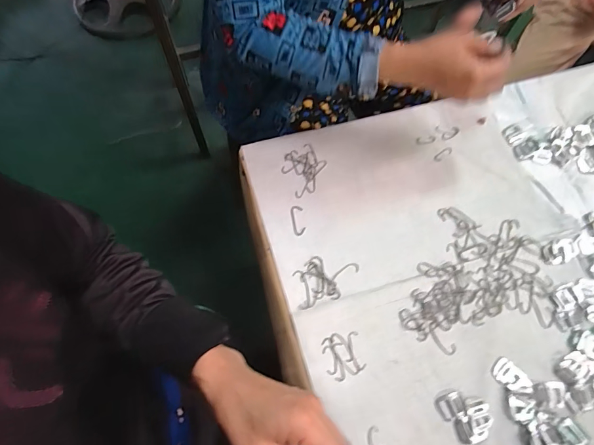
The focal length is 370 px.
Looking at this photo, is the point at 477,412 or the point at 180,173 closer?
the point at 477,412

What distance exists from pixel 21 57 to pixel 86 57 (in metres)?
0.32

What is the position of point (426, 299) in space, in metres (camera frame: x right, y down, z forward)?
(0.164, 0.098, 0.463)

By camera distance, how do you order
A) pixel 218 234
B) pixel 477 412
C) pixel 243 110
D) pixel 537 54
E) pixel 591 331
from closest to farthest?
pixel 477 412 < pixel 591 331 < pixel 243 110 < pixel 537 54 < pixel 218 234

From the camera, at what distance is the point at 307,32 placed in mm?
431

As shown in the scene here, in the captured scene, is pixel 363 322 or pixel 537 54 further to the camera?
pixel 537 54

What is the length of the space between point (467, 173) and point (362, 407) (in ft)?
1.16

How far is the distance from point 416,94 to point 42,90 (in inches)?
66.47

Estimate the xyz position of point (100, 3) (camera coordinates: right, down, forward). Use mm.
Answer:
(-943, -1051, 1750)

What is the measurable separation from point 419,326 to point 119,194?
1306 mm

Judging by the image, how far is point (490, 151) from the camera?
556 millimetres

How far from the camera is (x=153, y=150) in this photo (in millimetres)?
1511

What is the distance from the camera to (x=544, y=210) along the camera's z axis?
20.66 inches

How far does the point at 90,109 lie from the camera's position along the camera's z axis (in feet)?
5.22

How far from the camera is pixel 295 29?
42.6 cm

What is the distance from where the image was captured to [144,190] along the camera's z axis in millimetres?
1430

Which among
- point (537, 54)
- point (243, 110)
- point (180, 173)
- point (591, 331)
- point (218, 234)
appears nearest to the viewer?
point (591, 331)

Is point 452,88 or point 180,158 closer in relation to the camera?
point 452,88

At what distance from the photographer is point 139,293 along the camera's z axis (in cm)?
33.7

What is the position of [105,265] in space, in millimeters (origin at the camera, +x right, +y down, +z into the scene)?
(-181, 40, 346)

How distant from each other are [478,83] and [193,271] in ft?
2.83

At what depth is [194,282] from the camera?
1028 mm

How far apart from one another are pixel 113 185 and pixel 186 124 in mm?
384
